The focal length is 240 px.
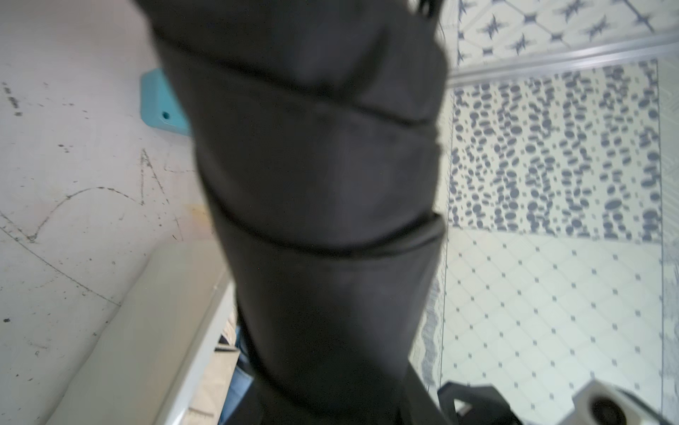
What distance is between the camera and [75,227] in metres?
0.191

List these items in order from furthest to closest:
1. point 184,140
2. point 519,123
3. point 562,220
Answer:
1. point 519,123
2. point 562,220
3. point 184,140

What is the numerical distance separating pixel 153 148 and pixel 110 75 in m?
0.063

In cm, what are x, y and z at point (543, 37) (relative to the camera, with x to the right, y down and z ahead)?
(40.1, -30.3, 45.6)

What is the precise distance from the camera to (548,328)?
47.2cm

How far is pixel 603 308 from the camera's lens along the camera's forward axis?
0.439 meters

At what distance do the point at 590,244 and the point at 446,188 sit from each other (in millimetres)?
273

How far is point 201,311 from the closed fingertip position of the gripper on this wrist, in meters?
0.112

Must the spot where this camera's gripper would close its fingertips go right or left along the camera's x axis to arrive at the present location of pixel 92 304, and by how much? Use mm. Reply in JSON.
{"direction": "left", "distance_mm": 206}

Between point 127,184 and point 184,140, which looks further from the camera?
point 184,140

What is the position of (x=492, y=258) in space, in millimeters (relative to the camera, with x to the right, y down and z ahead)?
(349, 106, 526)

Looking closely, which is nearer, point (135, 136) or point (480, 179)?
point (135, 136)

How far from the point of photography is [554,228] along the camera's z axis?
1.578ft

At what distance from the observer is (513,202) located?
51.6 cm

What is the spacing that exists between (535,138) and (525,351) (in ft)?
1.362

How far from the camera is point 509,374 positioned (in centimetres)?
49.5

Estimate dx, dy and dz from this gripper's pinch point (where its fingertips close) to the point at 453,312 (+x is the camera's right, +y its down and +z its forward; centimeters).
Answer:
(27.5, 17.8, 45.8)

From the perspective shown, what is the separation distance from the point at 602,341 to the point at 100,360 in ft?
2.391

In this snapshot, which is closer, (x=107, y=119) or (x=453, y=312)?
(x=107, y=119)

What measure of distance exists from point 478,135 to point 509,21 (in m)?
0.203

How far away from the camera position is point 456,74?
575 millimetres

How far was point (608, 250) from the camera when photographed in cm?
44.3

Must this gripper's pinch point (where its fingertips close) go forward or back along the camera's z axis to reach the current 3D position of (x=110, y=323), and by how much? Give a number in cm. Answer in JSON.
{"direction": "forward", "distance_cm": 11.1}

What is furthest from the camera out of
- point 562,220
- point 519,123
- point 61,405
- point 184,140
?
point 519,123

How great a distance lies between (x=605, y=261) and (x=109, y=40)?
772mm

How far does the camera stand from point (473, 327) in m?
0.533

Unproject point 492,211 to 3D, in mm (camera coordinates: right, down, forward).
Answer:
(353, 9, 533)
